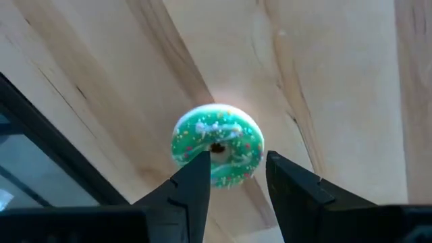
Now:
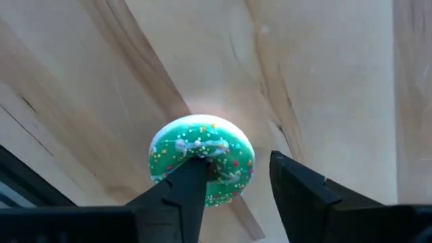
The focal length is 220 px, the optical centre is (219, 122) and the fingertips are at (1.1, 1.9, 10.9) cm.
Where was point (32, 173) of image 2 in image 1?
[78, 154]
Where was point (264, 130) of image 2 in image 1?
[279, 120]
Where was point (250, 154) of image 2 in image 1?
[260, 139]
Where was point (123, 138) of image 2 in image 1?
[153, 121]
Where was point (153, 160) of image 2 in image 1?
[176, 140]
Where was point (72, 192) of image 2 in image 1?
[109, 173]
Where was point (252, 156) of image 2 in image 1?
[262, 141]
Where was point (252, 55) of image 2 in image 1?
[271, 54]
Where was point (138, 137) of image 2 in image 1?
[165, 120]
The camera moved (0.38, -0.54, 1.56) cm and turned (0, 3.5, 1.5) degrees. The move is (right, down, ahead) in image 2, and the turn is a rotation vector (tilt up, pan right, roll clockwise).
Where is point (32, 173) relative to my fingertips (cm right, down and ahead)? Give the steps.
Same point in image 1: (78, 154)
Lens distortion: small
Without the rotation = (78, 154) rotated by (0, -3.5, -1.5) degrees = (59, 159)
Disparity in x = 59 − 32 = 27 px
Pixels from centre = 59 − 219 = -160 px
Depth = (focal length × move right − pixels from centre × move ahead) ÷ disparity = (220 × 0.38 − (-160) × 1.56) ÷ 27 = (83.6 − (-249.6)) ÷ 27 = 333.2 ÷ 27 = 12.3 cm
Right of the camera ≈ -10.6 cm
Down from the camera ≈ 2.9 cm
Offset = (right, down, depth) − fingertips = (-10.6, 2.9, 12.3) − (1.1, 1.9, 10.9) = (-11.7, 1.0, 1.4) cm
Between the fingers? no
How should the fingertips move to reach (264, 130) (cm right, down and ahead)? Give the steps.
Same point in image 1: (279, 120)
Lens distortion: small
Without the rotation = (279, 120) rotated by (0, -3.5, -1.5) degrees = (265, 119)
Disparity in y = 119 − 130 = -11 px
Pixels from centre = 119 − 122 = -3 px
Depth = (focal length × move down − pixels from centre × move ahead) ÷ disparity = (220 × (-0.54) − (-3) × 1.56) ÷ (-11) = (-118.8 − (-4.68)) ÷ (-11) = -114.12 ÷ (-11) = 10.4 cm
Right of the camera = (x − centre x) × depth ÷ focal length = (264 − 219) × 10.4 ÷ 220 = 2.1 cm
Down from the camera = (y − centre y) × depth ÷ focal length = (130 − 122) × 10.4 ÷ 220 = 0.4 cm
Offset = (right, down, depth) − fingertips = (2.1, 0.4, 10.4) − (1.1, 1.9, 10.9) = (1.0, -1.5, -0.5) cm
Between the fingers? maybe
